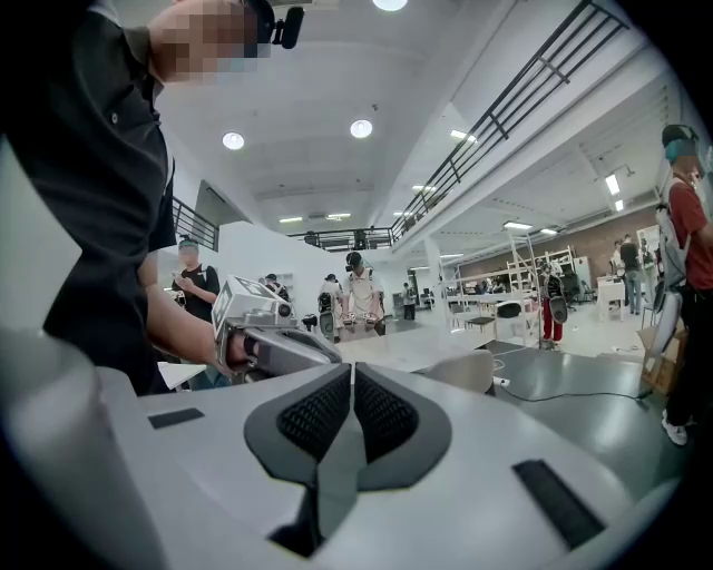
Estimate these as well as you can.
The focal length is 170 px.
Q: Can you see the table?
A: yep
